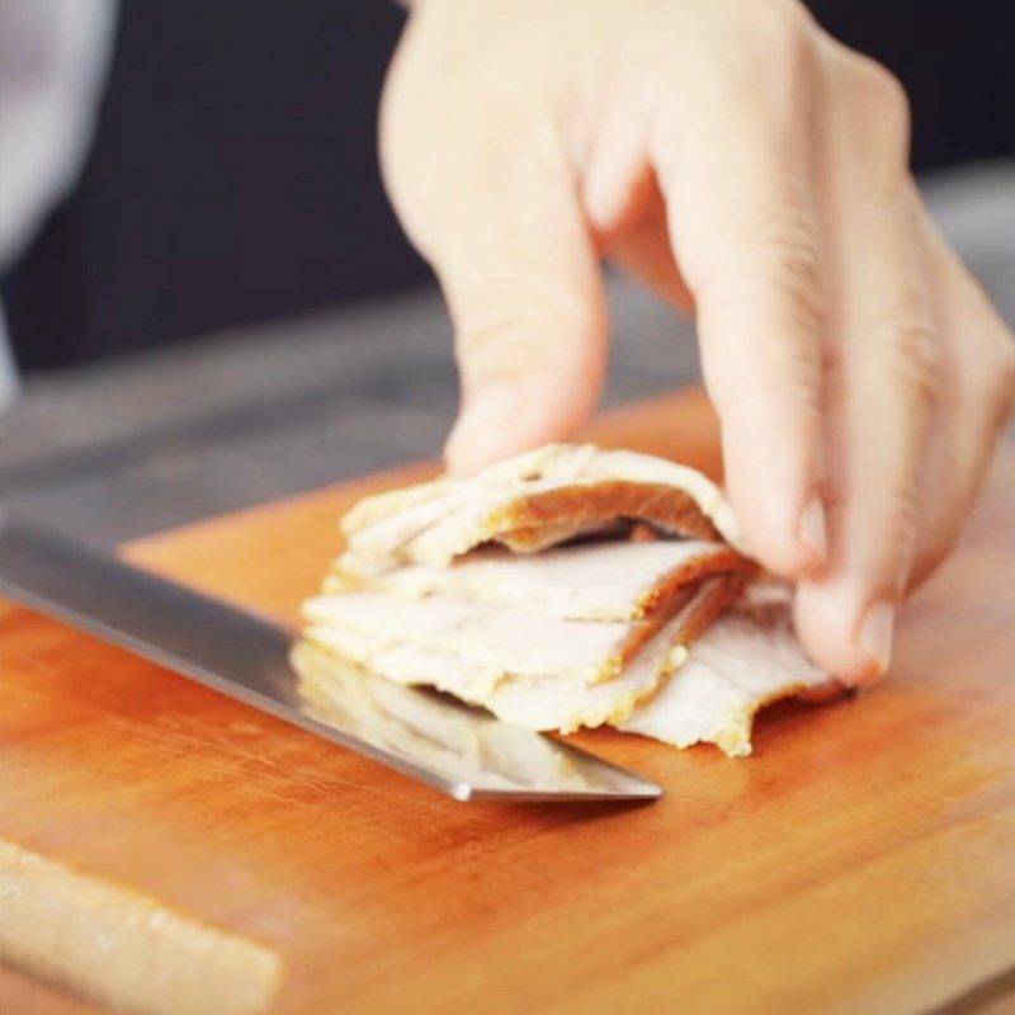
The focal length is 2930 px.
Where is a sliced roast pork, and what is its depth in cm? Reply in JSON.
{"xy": [566, 598], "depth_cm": 49.8}
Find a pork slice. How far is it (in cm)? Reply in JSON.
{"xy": [548, 685], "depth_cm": 48.9}
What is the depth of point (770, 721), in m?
0.50
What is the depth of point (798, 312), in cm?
52.1
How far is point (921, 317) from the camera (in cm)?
54.6
